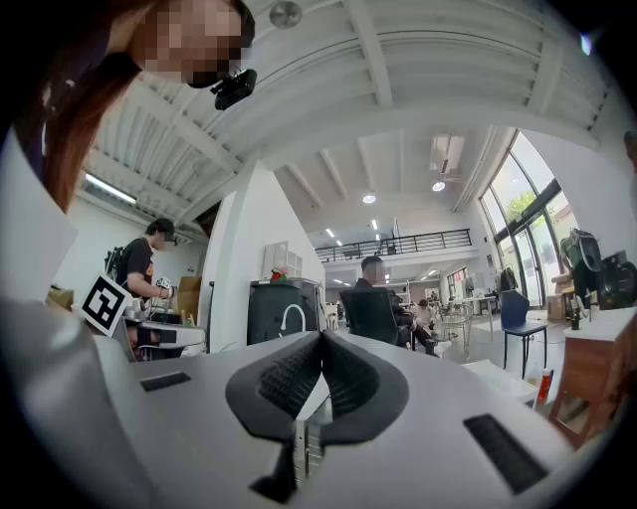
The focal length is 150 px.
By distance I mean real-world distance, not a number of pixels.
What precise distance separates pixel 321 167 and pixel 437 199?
16.997ft

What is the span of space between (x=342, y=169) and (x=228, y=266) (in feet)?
19.340

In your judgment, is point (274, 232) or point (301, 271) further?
point (301, 271)

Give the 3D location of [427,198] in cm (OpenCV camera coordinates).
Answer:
(470.4, -254.7, 560.4)

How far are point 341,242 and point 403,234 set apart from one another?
294.0cm

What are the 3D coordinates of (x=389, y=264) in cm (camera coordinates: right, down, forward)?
(291.2, 38.3, 604.6)

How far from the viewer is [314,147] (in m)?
1.391

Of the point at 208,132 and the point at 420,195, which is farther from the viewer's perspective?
the point at 420,195

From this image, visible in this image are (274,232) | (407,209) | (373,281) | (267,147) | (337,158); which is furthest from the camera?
(407,209)

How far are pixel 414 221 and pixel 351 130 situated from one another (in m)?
6.122

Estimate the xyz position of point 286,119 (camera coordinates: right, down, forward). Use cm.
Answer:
(-37.9, -149.1, 129.3)

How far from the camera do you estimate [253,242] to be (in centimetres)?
144.7

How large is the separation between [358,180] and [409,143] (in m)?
2.529

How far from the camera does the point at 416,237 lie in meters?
5.770

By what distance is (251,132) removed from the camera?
1.395 meters

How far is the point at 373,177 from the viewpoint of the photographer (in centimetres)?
560.1

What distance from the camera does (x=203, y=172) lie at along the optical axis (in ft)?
6.035

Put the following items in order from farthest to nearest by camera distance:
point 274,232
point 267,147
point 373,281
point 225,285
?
point 274,232 → point 267,147 → point 373,281 → point 225,285

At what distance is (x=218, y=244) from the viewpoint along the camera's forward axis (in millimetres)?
2009

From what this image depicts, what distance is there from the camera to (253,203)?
1.456 metres

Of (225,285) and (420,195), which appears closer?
(225,285)

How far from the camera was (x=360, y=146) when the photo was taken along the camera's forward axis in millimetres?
4342

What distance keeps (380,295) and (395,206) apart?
6346 mm
